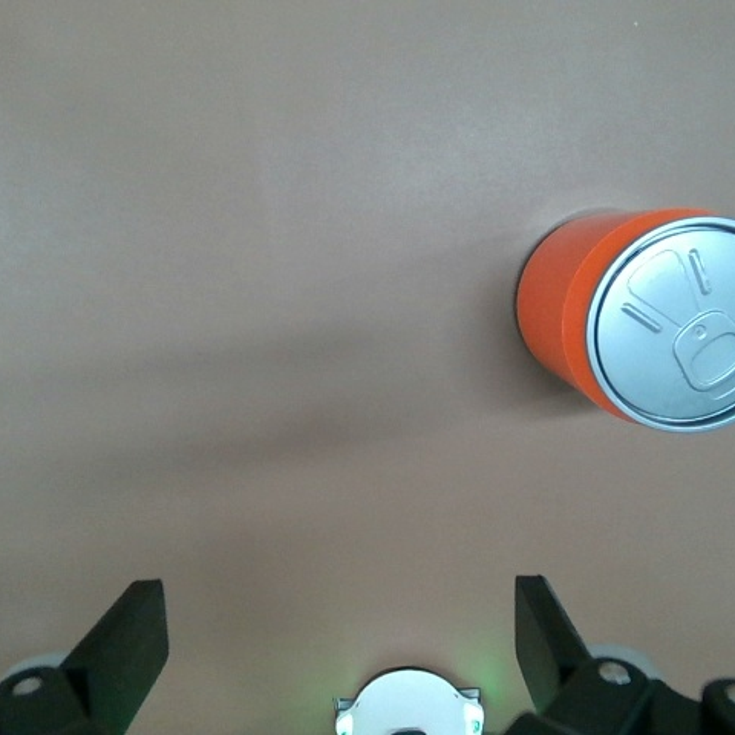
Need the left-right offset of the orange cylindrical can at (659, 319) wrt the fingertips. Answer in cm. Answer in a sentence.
I need to move sideways to line up with the orange cylindrical can at (659, 319), and the move is 22.0 centimetres right.
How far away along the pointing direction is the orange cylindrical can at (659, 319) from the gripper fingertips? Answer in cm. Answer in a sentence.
Ignoring sideways offset, the orange cylindrical can at (659, 319) is ahead of the fingertips along the gripper's pointing direction by 28.1 centimetres.
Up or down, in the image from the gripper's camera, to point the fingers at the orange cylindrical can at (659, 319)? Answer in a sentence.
To line up on the orange cylindrical can at (659, 319), the camera view shows the gripper should go up.
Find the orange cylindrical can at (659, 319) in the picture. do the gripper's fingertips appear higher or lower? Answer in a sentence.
In the picture, the gripper's fingertips appear lower than the orange cylindrical can at (659, 319).
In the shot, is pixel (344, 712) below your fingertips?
Yes.
